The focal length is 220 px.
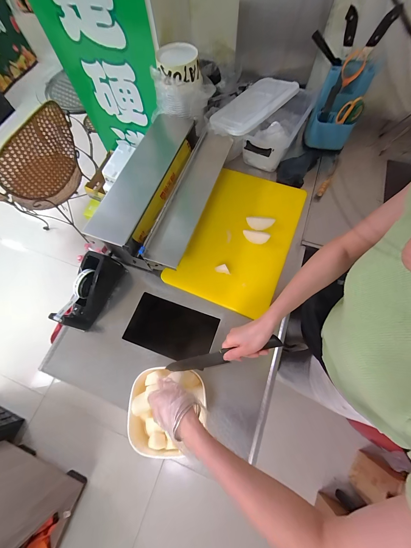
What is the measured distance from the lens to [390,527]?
194 mm

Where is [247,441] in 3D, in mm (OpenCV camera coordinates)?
(97, 387, 499)

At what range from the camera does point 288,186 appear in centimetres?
70.7

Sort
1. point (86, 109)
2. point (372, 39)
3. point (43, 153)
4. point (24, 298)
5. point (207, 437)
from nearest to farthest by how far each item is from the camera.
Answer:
point (207, 437)
point (372, 39)
point (86, 109)
point (43, 153)
point (24, 298)

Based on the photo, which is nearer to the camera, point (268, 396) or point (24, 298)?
point (268, 396)

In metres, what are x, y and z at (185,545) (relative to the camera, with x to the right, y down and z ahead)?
(-0.101, 1.379, 1.098)

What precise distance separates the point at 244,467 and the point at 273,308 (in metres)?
0.254

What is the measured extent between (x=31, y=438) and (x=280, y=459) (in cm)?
131.7

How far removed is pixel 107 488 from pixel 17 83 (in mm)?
2727

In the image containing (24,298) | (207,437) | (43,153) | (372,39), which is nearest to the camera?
(207,437)

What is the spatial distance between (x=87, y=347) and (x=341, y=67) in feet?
3.345

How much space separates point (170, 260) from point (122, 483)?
128.3cm

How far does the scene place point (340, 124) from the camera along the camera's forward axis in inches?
26.07

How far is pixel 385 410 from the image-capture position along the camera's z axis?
222mm

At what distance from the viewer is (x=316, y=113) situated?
67.9 cm

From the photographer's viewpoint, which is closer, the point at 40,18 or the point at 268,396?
the point at 268,396

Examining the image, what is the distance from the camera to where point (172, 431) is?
0.348m

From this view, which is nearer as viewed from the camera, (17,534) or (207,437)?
(207,437)

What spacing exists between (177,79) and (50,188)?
932mm

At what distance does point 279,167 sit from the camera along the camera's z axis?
0.732m

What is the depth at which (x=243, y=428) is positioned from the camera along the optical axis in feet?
1.693

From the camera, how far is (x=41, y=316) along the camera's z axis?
1.470 metres

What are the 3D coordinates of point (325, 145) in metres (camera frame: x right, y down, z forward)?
(0.403, -0.432, 0.728)
